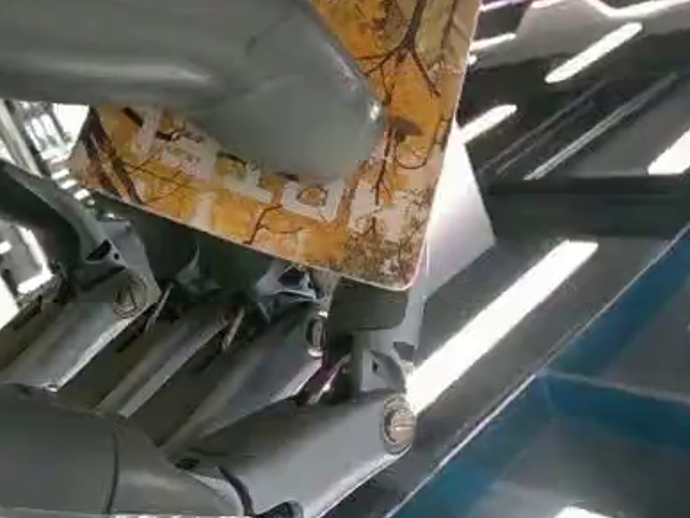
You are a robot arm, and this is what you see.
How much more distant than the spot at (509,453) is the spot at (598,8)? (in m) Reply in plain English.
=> Just about 5.20m.
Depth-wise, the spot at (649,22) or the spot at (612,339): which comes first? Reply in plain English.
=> The closer one is the spot at (612,339).
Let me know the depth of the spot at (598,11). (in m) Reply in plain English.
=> I'd estimate 7.59m.
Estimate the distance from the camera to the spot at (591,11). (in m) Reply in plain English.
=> 7.65m, roughly.
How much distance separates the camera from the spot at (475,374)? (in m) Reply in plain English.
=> Depth: 3.02m.
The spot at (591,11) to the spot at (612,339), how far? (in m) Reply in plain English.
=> They're about 5.82m apart.
